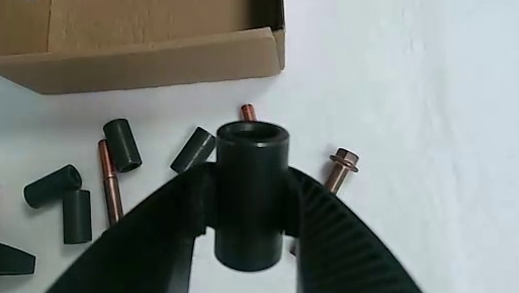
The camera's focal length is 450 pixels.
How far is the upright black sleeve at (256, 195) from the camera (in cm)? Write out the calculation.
Actual span: about 2.0 cm
Opposite edges: (217, 194), (284, 196)
Span in the image = sqrt((284 - 217)^2 + (196 - 194)^2) = 67 px
Distance = focal length * actual span / span in the image = 450 * 2.0 / 67 = 13.4 cm
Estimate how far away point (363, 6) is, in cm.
32.8
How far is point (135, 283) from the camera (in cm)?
8.7
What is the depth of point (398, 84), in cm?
30.9
